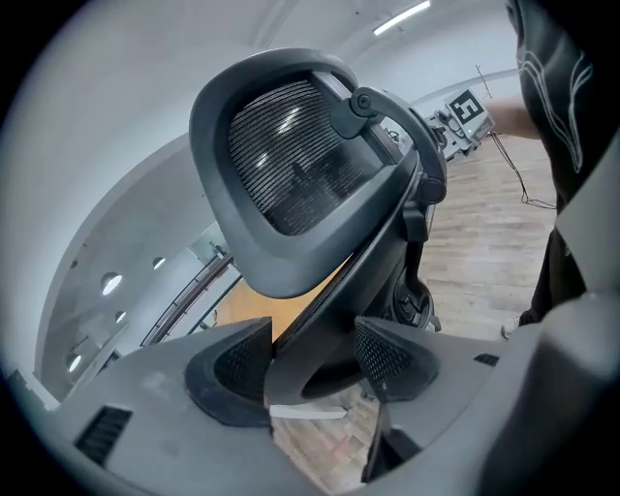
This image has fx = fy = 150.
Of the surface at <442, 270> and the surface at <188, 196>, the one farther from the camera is the surface at <188, 196>.
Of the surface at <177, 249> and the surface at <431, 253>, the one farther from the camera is the surface at <177, 249>.
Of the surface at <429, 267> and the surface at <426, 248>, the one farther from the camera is the surface at <426, 248>.
